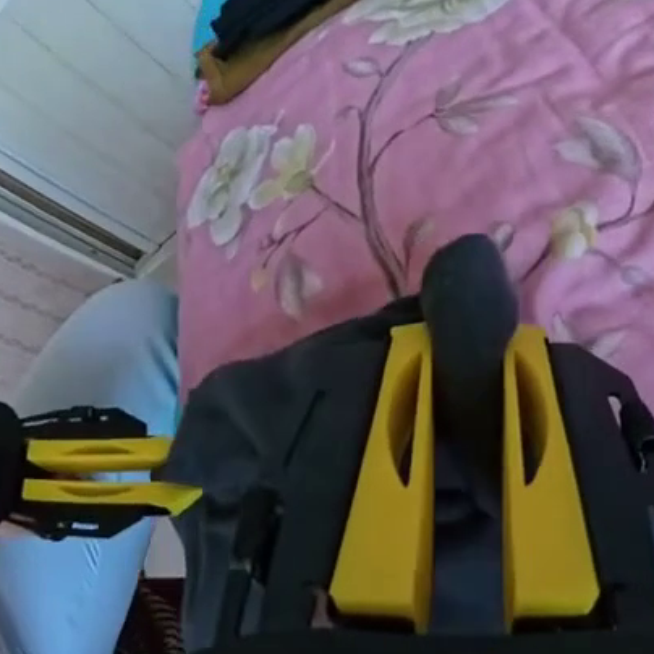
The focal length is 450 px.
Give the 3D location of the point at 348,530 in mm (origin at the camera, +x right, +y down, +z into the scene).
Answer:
(2, 33, 70)

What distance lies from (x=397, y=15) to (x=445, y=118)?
17.0 cm

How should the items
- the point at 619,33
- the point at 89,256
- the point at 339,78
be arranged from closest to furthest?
the point at 619,33, the point at 339,78, the point at 89,256

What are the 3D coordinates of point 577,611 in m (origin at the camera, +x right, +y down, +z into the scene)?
(0.033, 0.041, 0.050)

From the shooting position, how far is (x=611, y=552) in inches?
2.13

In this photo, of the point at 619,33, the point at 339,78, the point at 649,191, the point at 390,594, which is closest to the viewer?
the point at 390,594

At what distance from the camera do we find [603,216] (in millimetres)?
197

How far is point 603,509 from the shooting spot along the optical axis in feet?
0.20

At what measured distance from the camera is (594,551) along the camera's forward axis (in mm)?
56

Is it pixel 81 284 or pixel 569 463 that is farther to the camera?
pixel 81 284

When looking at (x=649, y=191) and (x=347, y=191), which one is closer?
(x=649, y=191)

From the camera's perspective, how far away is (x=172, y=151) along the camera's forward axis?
1400 millimetres

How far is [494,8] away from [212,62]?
34.4 centimetres

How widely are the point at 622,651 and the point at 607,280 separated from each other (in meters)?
0.19

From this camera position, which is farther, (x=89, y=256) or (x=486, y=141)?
(x=89, y=256)

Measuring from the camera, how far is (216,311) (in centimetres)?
37.5

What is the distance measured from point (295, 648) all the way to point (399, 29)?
0.43m

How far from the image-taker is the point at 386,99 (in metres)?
0.32

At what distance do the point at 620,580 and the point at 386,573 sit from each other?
0.04 meters

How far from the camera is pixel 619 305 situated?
182 millimetres

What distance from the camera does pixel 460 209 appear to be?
9.88 inches

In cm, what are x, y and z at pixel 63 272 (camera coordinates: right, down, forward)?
(-102.5, -19.9, 165.5)

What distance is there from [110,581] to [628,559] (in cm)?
51.1
